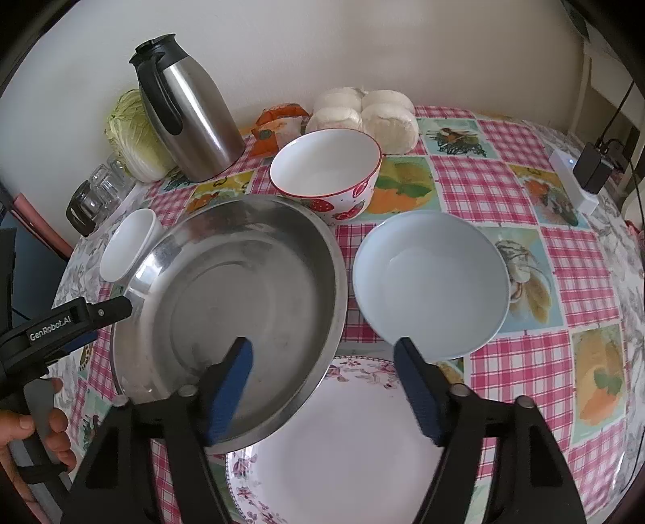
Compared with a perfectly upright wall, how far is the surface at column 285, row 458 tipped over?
86°
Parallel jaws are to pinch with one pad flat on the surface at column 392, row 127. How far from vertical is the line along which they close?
89°
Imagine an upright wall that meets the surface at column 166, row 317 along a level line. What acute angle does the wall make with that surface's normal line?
8°
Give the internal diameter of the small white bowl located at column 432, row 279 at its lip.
4.1 in
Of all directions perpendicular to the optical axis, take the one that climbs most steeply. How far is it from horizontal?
33°
